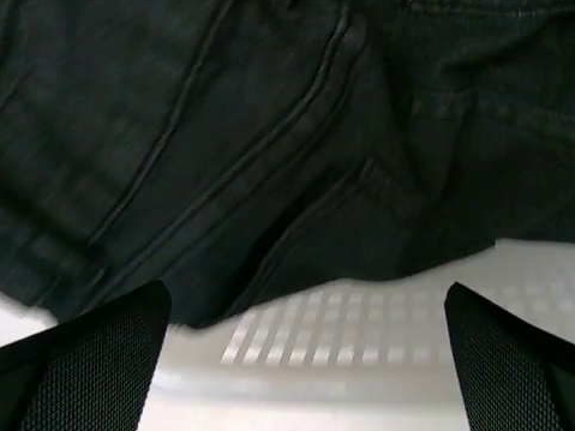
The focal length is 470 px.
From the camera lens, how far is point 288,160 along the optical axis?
0.16m

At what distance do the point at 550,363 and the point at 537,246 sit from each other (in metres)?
0.16

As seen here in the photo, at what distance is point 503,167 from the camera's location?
191mm

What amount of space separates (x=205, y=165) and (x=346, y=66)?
0.06 meters

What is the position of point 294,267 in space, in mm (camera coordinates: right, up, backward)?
(3, -21, -194)

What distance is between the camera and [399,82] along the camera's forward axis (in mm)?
177

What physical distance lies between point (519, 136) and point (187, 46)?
0.13m

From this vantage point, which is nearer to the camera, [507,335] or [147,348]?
[507,335]

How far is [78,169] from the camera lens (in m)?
0.17

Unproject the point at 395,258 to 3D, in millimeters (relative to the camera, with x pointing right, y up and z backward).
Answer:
(48, -19, -204)

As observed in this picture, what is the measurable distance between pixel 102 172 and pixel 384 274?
123 millimetres

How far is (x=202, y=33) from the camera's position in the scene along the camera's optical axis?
0.461 feet

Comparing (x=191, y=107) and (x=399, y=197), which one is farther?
(x=399, y=197)

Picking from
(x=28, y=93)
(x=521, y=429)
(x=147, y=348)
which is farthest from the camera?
(x=28, y=93)

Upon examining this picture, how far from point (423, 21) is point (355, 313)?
12.5 centimetres

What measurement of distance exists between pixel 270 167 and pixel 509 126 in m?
0.10

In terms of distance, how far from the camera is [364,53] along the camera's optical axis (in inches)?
5.99

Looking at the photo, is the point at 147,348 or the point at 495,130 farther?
the point at 495,130

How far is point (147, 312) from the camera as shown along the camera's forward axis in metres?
0.13

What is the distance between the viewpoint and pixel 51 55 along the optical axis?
0.16 meters

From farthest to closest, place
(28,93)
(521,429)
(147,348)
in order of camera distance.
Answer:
1. (28,93)
2. (147,348)
3. (521,429)

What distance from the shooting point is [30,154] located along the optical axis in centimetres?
16.6

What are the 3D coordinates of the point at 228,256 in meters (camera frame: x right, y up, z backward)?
(-0.022, -0.016, -0.182)
